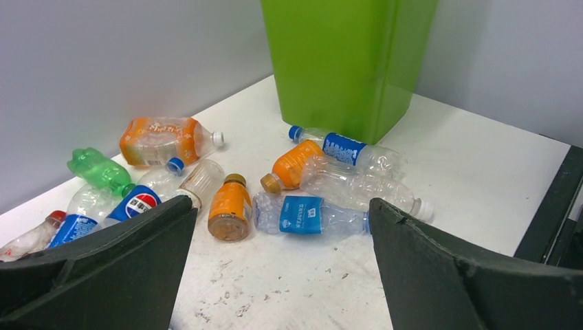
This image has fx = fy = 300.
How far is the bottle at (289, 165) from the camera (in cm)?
53.6
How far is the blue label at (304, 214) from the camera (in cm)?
46.5
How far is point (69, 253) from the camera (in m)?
0.076
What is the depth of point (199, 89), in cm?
73.8
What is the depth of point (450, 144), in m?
0.599
